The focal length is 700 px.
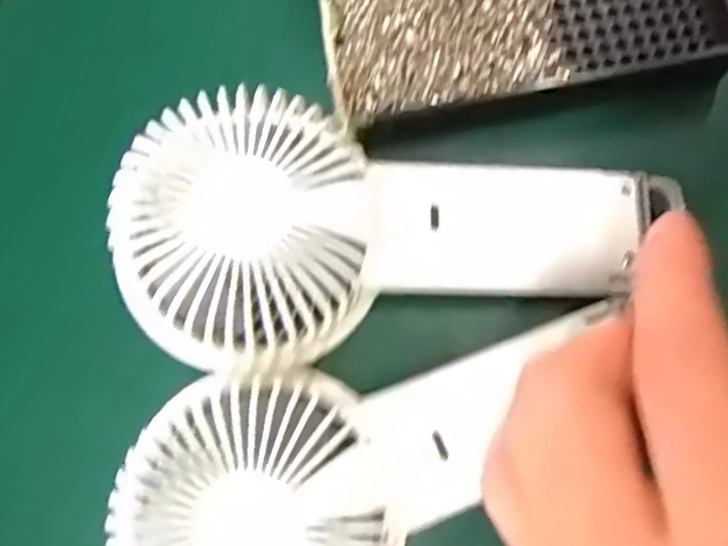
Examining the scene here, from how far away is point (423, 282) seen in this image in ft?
0.715

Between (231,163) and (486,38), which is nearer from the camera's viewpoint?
(231,163)

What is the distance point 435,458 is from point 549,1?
161mm

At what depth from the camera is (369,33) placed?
0.237m

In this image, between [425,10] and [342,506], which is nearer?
[342,506]

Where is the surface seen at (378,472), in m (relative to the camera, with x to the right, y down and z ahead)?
(0.004, 0.056, 0.196)

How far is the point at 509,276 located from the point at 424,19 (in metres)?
0.092

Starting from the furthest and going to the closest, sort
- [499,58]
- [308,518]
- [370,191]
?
[499,58] > [370,191] > [308,518]

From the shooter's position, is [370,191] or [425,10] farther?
[425,10]

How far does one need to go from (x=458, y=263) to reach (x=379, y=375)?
50 mm

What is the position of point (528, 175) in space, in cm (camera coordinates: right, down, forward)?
(5.3, -3.1, 22.5)

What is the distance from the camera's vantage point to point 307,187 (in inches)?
8.09

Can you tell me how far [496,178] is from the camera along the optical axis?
22.4cm

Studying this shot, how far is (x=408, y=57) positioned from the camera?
0.767ft

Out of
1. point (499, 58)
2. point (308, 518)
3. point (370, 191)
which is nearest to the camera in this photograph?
point (308, 518)

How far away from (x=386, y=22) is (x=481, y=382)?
124 mm

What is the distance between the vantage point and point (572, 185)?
22.3cm

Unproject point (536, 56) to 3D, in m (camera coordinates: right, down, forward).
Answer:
(0.059, -0.074, 0.239)

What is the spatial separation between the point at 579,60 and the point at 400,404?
13.4cm

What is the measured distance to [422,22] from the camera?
23.8cm

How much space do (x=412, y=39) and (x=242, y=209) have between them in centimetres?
8.4

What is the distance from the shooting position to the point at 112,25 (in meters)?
0.523

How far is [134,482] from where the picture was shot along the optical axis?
0.210 m
